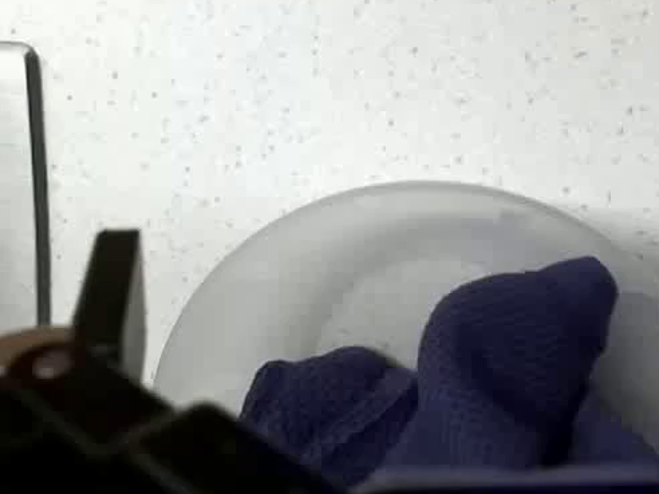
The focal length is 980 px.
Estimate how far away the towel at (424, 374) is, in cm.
37.0
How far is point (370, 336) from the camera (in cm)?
42.1
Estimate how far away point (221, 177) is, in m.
0.433
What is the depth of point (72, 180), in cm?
45.2
